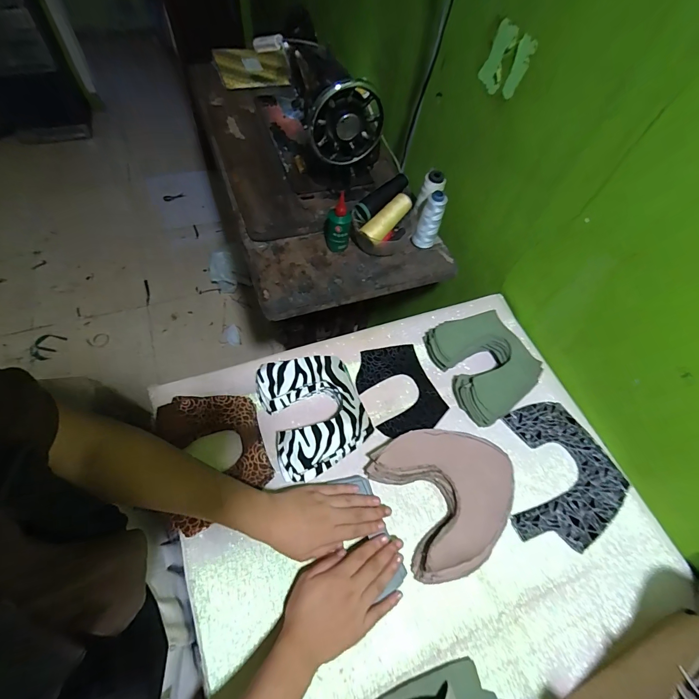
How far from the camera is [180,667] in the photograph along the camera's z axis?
0.393m

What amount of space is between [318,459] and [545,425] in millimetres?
349

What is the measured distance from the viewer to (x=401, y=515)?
0.490 m

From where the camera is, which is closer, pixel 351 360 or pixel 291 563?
pixel 291 563

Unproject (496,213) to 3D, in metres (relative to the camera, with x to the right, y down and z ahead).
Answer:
(0.254, -0.235, 0.633)

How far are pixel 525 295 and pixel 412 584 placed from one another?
48.3cm

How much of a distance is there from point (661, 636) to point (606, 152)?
57.4cm

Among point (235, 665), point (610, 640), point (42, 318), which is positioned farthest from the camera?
point (42, 318)

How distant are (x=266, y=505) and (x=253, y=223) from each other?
0.504 m

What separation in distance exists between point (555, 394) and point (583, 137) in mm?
355

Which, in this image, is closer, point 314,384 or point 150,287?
point 314,384

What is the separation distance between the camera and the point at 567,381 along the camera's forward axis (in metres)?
0.598

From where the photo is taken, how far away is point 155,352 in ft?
4.344

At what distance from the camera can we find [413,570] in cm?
45.3

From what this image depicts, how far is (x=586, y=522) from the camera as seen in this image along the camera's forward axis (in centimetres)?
49.6

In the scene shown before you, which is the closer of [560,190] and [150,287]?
[560,190]

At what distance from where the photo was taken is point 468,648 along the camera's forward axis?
0.423 metres

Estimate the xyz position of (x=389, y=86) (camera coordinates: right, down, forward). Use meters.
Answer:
(0.092, -0.602, 0.841)

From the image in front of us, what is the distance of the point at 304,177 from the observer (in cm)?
75.6

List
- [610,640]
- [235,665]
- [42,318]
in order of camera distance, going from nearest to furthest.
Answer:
[235,665] < [610,640] < [42,318]

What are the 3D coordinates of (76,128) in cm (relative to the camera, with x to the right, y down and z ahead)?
(-136.3, -110.5, 183.5)

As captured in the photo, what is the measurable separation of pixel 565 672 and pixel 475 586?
0.122 m

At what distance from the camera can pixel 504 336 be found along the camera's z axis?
592 millimetres
